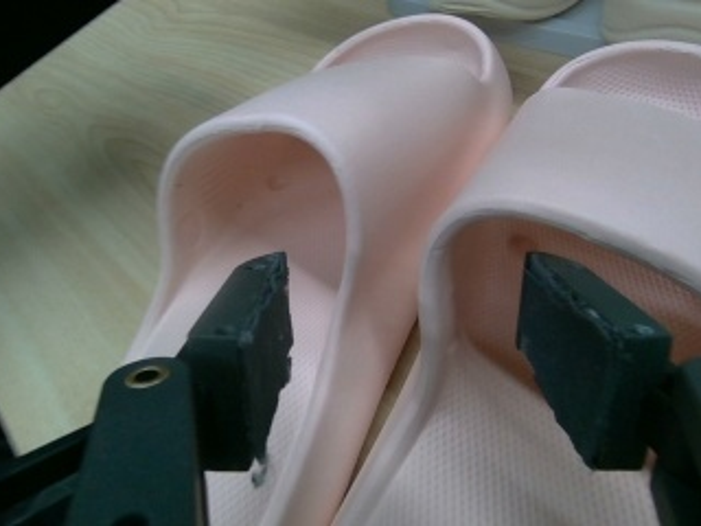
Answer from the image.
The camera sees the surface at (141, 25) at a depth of 39.1 centimetres.
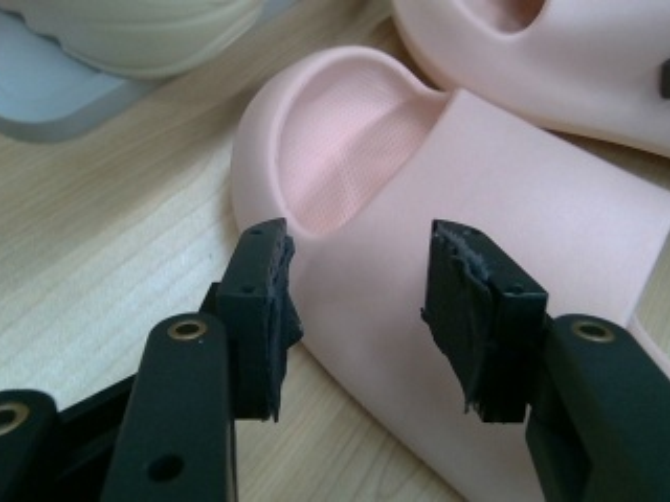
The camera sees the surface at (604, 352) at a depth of 6.9 centimetres.
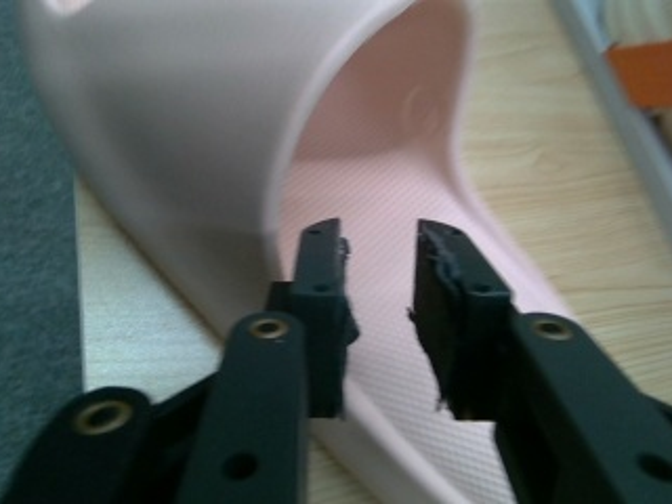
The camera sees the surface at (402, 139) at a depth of 18.6 centimetres.
